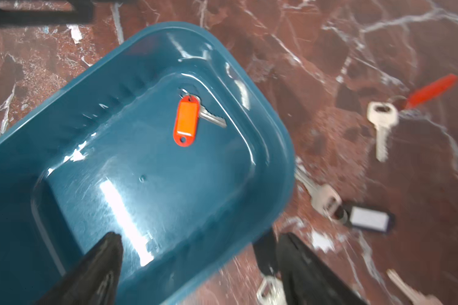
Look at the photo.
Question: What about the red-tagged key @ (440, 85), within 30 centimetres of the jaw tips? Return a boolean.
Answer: true

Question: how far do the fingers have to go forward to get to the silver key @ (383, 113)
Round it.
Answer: 12 centimetres

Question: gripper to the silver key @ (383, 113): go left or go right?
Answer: right

